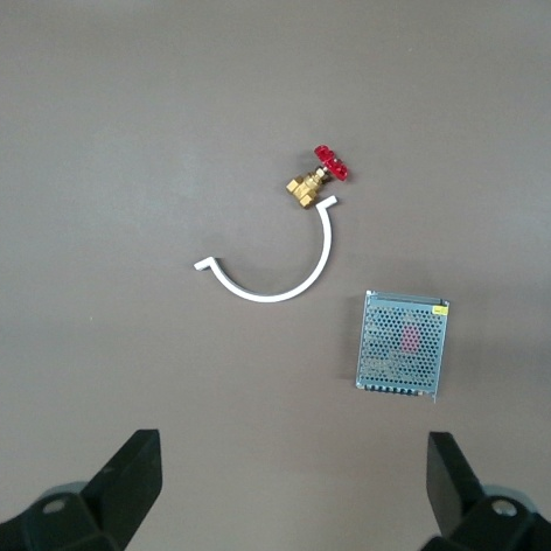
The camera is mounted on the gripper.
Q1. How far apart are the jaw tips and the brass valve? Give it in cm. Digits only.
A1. 43.4

